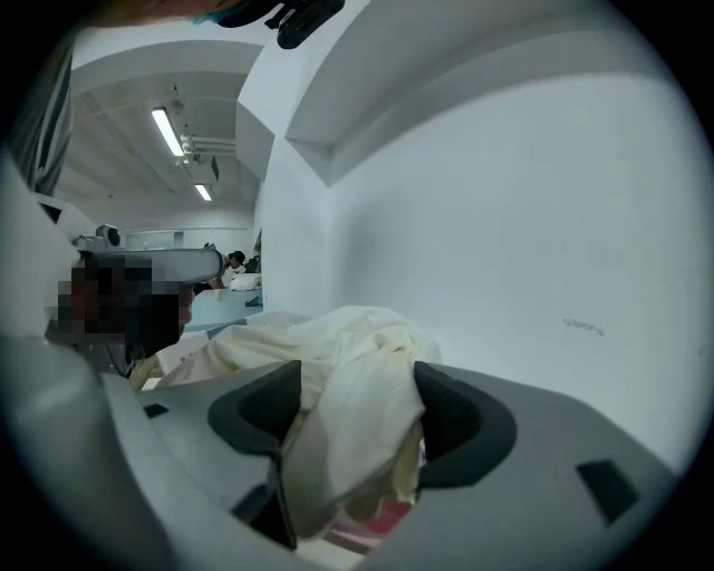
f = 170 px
Determine the distance from the spot at (x=267, y=163) to the spot at (x=211, y=231).
A: 212in B: 105in C: 429in D: 868in
A
How far is the spot at (x=308, y=283) from where the picture was taken?
A: 116in B: 20in C: 36in D: 65in
B
Checking: how far is the spot at (x=211, y=231) from my camera right now?
A: 80in B: 158in
B
what is distance of the spot at (x=331, y=276) to the camera
A: 20in B: 10in C: 83in D: 41in
A
What's the distance to the spot at (x=372, y=302) from the camera position?
A: 10in B: 14in
B
is the spot at (x=267, y=163) more distant from the lens than the spot at (x=290, y=148)
A: Yes B: No
A
please estimate depth for the spot at (x=379, y=254)
A: 13in B: 24in C: 4in D: 7in
A
